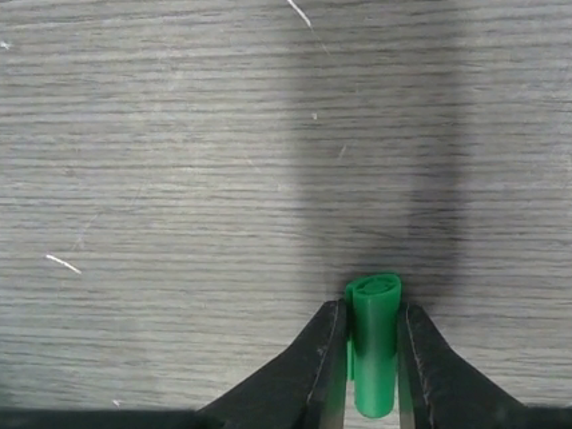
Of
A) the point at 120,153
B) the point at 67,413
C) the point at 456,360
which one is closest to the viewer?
the point at 67,413

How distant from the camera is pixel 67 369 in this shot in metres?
0.187

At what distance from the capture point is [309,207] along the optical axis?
139mm

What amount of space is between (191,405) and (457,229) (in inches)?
4.00

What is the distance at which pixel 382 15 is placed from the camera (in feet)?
0.376

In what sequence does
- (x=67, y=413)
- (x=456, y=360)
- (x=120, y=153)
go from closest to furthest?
(x=67, y=413)
(x=456, y=360)
(x=120, y=153)

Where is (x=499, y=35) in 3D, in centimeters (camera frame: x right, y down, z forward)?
(4.2, -3.5, 11.0)

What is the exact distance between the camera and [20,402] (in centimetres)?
20.0

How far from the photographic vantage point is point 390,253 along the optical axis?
5.46 inches

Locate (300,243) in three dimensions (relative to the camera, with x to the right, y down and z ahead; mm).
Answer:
(4, 7, 144)

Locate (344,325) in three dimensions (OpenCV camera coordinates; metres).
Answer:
(0.013, 0.024, 0.125)

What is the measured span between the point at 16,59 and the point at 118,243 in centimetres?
4.8

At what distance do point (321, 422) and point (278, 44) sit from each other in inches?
3.08

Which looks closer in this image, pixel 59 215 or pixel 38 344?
pixel 59 215

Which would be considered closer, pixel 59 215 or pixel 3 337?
pixel 59 215

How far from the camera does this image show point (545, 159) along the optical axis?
0.118m

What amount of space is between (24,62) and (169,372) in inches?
3.58

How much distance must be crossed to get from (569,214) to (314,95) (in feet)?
0.205

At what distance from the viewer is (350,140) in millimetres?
128

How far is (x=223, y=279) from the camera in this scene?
0.155 metres

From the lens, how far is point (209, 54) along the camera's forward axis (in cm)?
12.8

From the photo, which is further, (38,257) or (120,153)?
(38,257)

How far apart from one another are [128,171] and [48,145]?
2.0cm
